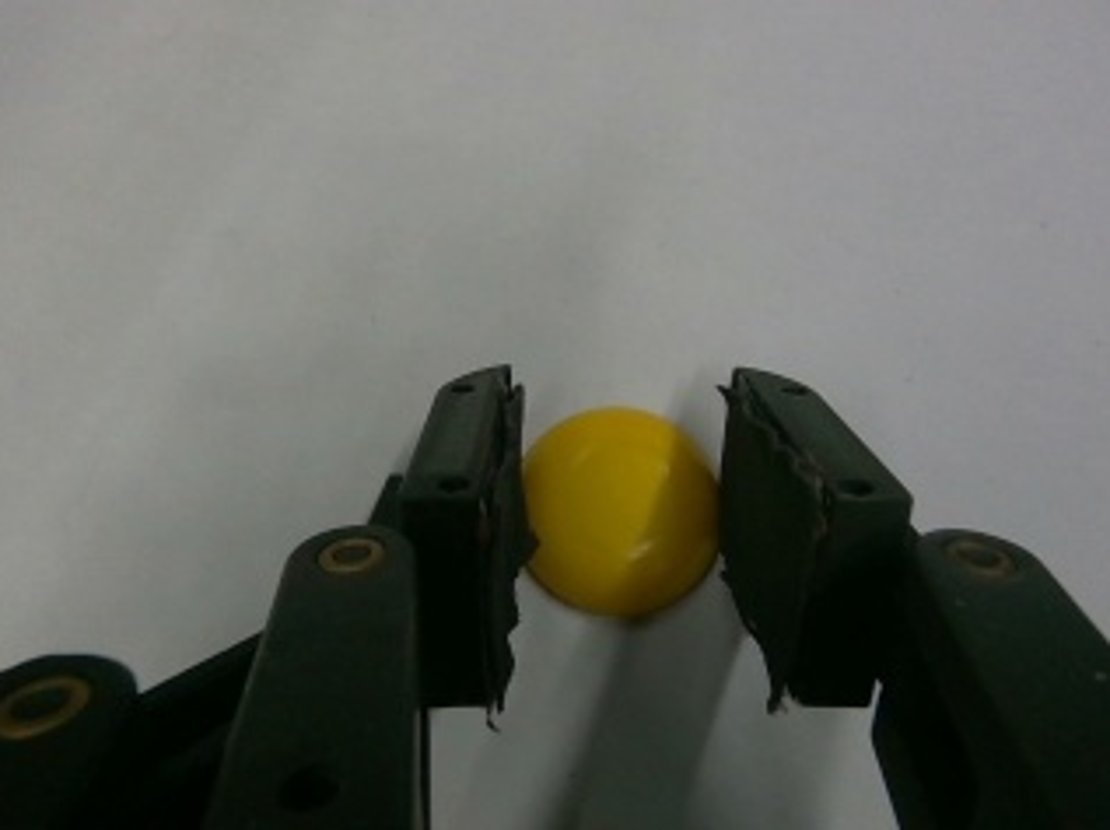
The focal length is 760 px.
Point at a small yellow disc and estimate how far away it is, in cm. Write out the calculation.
Location: (618, 481)
Opposite edges: (621, 411), (621, 614)
Apparent span = 614 − 411 = 203 px
True span ≈ 2.8 cm
Distance from the camera = focal length × true span / apparent span = 760 × 2.8 / 203 = 10.5 cm
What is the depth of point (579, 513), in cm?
10.3
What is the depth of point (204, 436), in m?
0.11
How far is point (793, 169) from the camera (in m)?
0.13
